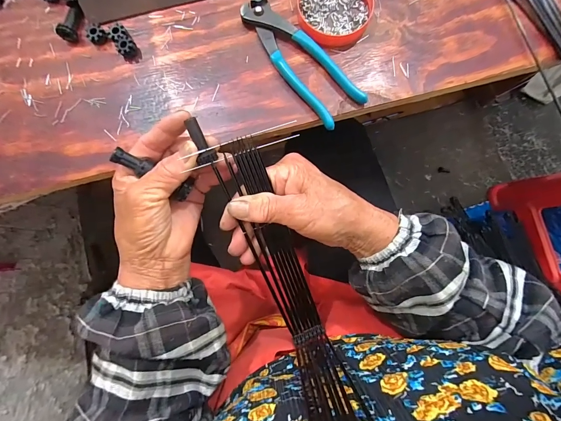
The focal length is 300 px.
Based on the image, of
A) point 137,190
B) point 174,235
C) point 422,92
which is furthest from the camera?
point 422,92

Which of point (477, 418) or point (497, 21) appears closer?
point (477, 418)

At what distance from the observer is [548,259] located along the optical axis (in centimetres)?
89.3

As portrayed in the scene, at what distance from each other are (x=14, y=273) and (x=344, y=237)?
91.3cm

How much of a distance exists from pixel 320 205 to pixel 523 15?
0.329m

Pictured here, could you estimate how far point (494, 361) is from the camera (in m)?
0.195

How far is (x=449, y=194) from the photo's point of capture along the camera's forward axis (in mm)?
1050

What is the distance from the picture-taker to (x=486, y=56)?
315 mm

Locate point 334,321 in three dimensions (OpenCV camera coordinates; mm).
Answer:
(63, 127, 348)

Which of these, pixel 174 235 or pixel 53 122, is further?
pixel 53 122

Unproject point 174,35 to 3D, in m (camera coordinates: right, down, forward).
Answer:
(-0.114, -0.190, 0.321)

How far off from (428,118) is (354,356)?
1.029 meters

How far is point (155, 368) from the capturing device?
25.3 centimetres

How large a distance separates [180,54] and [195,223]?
0.612 ft

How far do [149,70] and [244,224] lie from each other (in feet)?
0.657

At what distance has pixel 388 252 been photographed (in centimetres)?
25.9

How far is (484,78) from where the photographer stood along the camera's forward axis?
0.310 meters

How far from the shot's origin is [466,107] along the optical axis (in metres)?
1.051

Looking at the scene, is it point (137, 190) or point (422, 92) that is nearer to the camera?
point (137, 190)

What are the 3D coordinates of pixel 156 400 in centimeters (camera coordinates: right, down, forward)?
(-10.0, 15.3, 25.2)

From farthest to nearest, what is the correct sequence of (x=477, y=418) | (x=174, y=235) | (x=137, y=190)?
(x=174, y=235) > (x=137, y=190) > (x=477, y=418)

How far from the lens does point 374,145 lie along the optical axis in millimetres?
1111

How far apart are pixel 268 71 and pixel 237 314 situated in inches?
13.42
